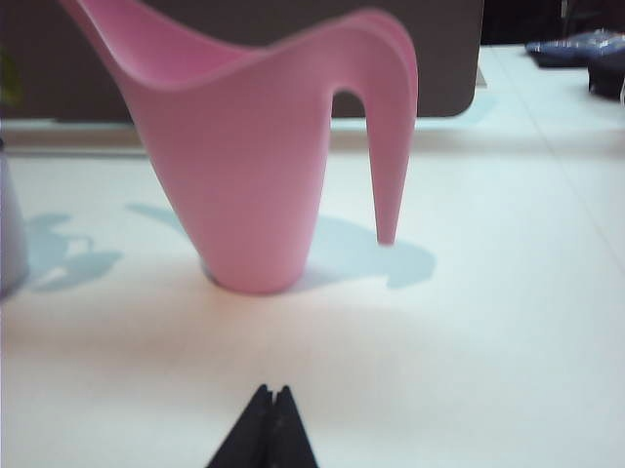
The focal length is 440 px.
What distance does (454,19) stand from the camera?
1.985 feet

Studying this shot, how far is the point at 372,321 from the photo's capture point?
33.9 centimetres

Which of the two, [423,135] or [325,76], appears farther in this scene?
[423,135]

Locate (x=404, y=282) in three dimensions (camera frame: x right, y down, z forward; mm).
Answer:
(74, 42, 377)

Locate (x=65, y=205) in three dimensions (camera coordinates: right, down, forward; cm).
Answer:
(-31.3, -3.4, 55.4)

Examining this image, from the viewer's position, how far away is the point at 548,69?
972mm

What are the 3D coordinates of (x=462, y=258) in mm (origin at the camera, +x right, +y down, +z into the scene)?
(130, 24, 401)

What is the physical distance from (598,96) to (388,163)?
693 millimetres

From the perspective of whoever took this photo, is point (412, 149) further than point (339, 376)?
Yes

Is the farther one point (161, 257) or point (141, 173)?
point (141, 173)

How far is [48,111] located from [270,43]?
464 millimetres

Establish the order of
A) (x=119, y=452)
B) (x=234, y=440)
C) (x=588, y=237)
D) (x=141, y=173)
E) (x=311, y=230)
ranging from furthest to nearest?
(x=141, y=173)
(x=588, y=237)
(x=311, y=230)
(x=119, y=452)
(x=234, y=440)

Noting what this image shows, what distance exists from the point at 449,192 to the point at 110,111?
623 millimetres

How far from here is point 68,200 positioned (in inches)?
22.24

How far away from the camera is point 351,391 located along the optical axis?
0.932 feet

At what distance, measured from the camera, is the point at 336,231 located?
1.496 ft

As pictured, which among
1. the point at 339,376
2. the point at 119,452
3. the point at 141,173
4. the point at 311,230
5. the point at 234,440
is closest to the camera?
the point at 234,440

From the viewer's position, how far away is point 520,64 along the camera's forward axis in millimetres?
1024

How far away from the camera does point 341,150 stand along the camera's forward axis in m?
0.65

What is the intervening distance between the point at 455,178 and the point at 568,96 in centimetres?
42.1

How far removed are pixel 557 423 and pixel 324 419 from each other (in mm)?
134

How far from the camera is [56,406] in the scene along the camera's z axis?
28.9 cm

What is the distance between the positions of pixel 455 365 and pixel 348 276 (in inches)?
4.87
